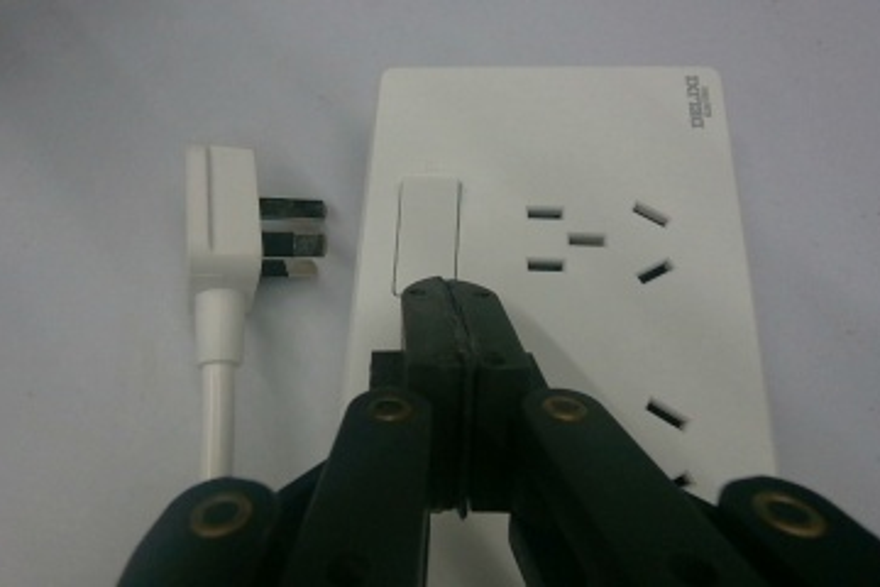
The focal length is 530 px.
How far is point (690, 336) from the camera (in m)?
0.11
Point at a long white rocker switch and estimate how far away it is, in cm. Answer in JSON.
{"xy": [429, 233], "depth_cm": 12.0}
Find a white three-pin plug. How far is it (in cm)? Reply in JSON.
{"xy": [228, 226], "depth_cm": 11.8}
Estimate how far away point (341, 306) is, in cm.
14.4
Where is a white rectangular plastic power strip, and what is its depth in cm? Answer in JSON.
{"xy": [600, 133], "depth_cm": 12.5}
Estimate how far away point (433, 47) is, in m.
0.17
